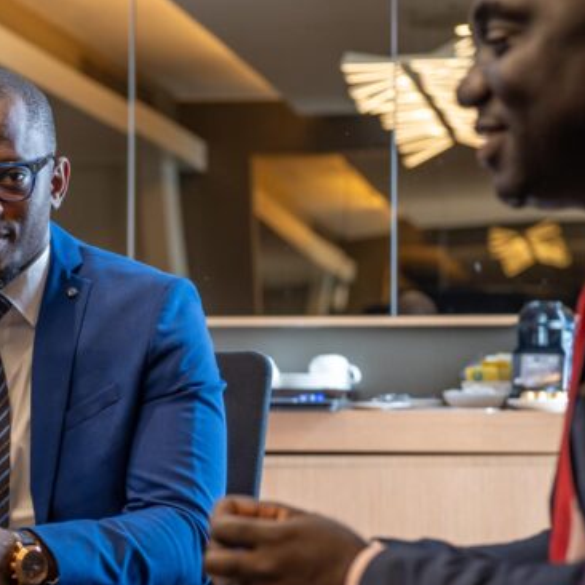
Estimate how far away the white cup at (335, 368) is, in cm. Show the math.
Endpoints: (310, 361), (362, 376)
Actual size ≈ 15.1 cm
Size in pixels = √((362 − 310)² + (376 − 361)²) = 54 px
Focal length ≈ 1600 px
Depth = focal length × actual size / size in pixels = 1600 × 15.1 / 54 = 447.4 cm
